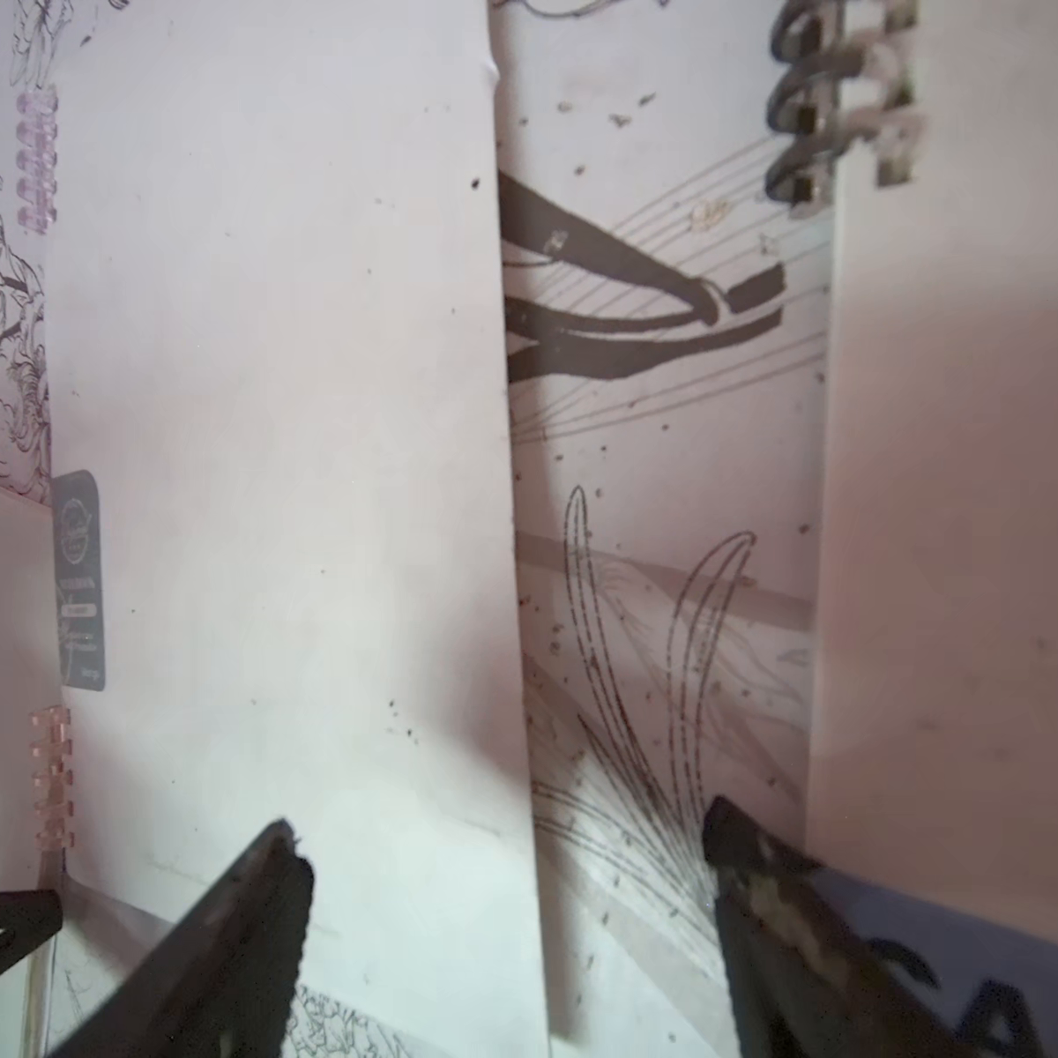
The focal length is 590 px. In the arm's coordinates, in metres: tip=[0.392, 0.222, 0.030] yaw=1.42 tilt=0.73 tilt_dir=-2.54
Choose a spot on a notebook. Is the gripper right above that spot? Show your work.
Notebook: at (277, 299)
Spot straight below the gripper: (568, 809)
Gap right in the image ~ -0.072 m
Gap up in the image ~ 0.102 m
Image right, in the arm's axes = (cos(yaw), sin(yaw)) = (cos(1.42), sin(1.42)) = (0.150, 0.989)
Image up, in the arm's axes = (-sin(yaw), cos(yaw)) = (-0.989, 0.150)
Move = gap right * image right + gap up * image up = -0.072 * (0.150, 0.989) + 0.102 * (-0.989, 0.150) = (-0.112, -0.056) m
Target = tip + move = (0.392, 0.222) + (-0.112, -0.056) = (0.280, 0.166) m
Length of the move = sqrt((-0.112)**2 + (-0.056)**2) = 0.125 m
Lined up (within 0.02 m)? 0.125 >= 0.02, so no
